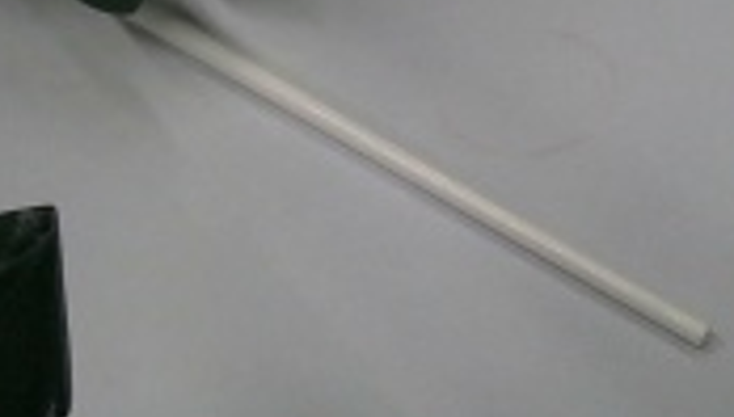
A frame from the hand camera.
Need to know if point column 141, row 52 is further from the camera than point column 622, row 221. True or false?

true

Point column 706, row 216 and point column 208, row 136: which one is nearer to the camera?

point column 706, row 216

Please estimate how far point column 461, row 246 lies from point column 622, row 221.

approx. 32mm

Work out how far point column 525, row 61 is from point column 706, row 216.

approx. 57mm

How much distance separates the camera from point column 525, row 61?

approx. 207mm

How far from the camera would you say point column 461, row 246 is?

approx. 181mm

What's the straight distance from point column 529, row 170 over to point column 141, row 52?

approx. 109mm

